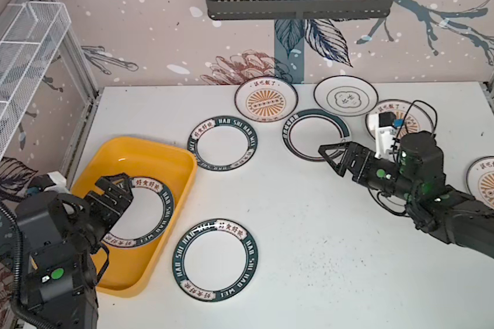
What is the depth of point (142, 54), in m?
1.179
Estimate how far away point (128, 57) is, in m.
1.194
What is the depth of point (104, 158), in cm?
100.9
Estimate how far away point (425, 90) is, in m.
1.219
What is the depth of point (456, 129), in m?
1.126
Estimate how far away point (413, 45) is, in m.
1.165
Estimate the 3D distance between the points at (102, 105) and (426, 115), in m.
0.897
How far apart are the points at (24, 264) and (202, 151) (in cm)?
54.7
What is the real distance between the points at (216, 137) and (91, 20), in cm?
43.7
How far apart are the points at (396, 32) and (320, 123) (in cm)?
32.0
